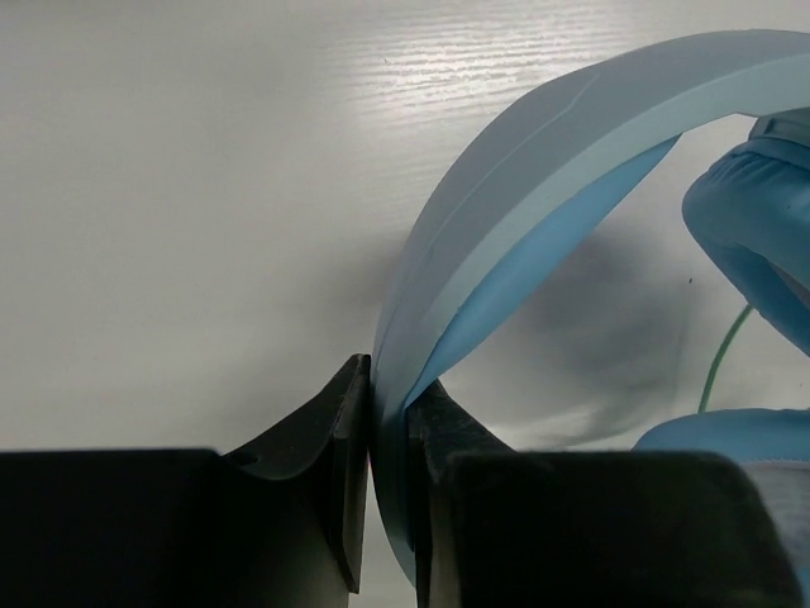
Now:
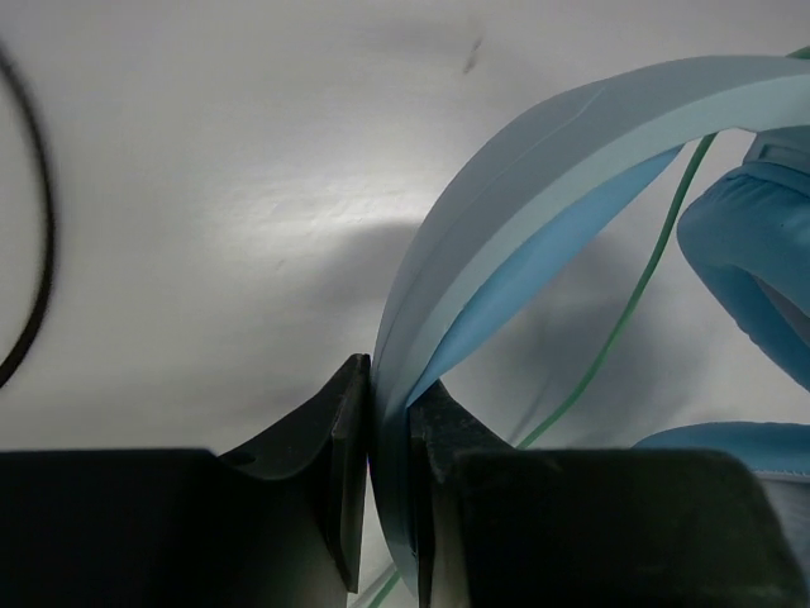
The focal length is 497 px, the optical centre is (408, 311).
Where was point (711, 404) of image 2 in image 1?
out of view
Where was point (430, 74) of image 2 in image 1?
out of view
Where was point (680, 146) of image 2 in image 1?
moved
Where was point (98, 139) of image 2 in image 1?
out of view
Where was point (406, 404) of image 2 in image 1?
on the gripper
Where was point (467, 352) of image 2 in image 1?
moved
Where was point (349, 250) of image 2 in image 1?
out of view
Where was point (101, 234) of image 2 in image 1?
out of view
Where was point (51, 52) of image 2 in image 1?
out of view
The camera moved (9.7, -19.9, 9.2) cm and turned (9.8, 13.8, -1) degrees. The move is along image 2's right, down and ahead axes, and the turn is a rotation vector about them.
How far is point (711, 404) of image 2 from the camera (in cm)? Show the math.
Same point in image 1: out of view, so can't triangulate
Depth ≈ 26.4 cm
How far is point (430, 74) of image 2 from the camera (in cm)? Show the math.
Same point in image 1: out of view, so can't triangulate
Depth ≈ 20.7 cm
